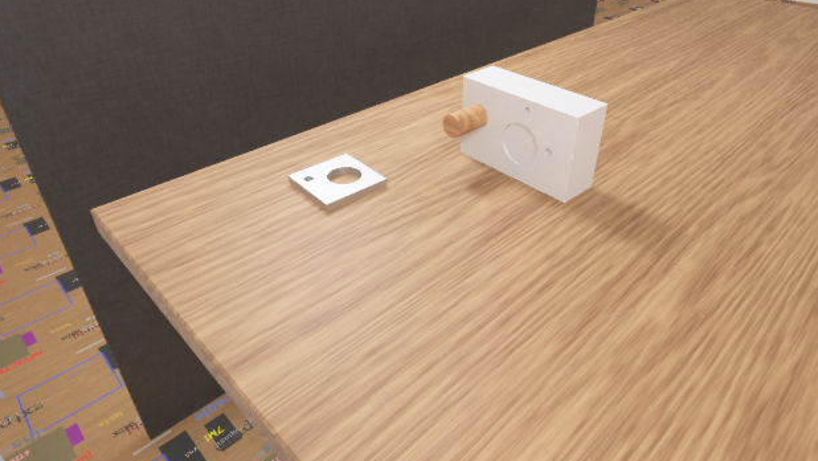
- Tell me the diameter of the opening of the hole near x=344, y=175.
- about 0.037 metres
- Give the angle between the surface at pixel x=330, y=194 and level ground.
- about 1°
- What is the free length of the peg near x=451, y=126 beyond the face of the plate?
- about 0.042 metres
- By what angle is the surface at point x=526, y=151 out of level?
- about 90°
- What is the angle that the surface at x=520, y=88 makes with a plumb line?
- about 89°
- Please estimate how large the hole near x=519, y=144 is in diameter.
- about 0.046 metres
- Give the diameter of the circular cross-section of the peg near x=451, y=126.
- about 0.026 metres
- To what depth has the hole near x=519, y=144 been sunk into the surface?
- about 0.004 metres
